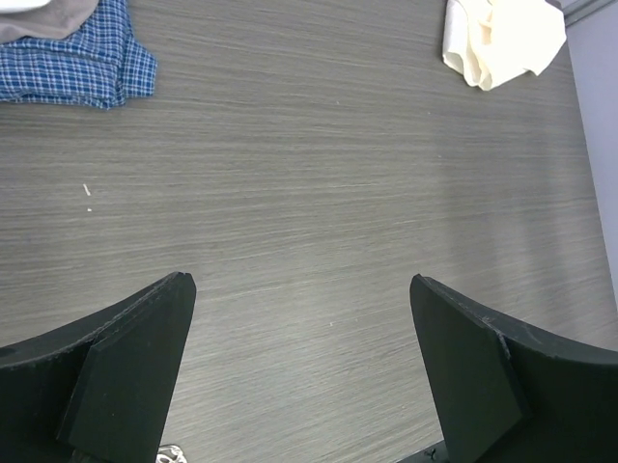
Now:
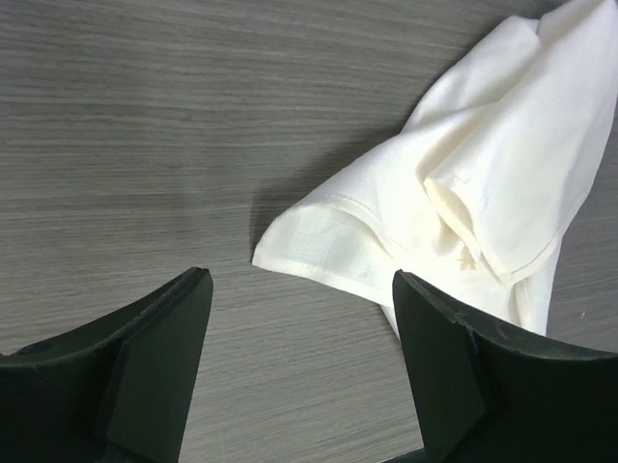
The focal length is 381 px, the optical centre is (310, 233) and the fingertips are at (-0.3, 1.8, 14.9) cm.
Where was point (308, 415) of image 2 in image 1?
[312, 433]
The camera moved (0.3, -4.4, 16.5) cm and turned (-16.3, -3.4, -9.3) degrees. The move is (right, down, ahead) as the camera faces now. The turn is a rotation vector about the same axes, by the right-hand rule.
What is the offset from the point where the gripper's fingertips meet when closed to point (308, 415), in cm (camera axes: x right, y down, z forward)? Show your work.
Same point in image 1: (312, 433)
Lens distortion: small
With the camera's turn undone = (312, 433) rotated by (16.3, 3.4, 9.3) degrees = (312, 310)
Shift in y = 310 − 415 = -105 px
Pixels from centre = 310 − 233 = 77 px
Depth = (focal length × move down − pixels from centre × move ahead) ÷ shift = (381 × (-4.4) − 77 × 16.5) ÷ (-105) = (-1676.4 − 1270.5) ÷ (-105) = -2946.9 ÷ (-105) = 28.1 cm
Right of the camera = (x − centre x) × depth ÷ focal length = (308 − 310) × 28.1 ÷ 381 = -0.1 cm
Down from the camera = (y − centre y) × depth ÷ focal length = (415 − 233) × 28.1 ÷ 381 = 13.4 cm
Offset = (right, down, depth) − fingertips = (-0.1, 13.4, 28.1) − (-0.3, 1.8, 14.9) = (0.2, 11.6, 13.2) cm
Between the fingers? no
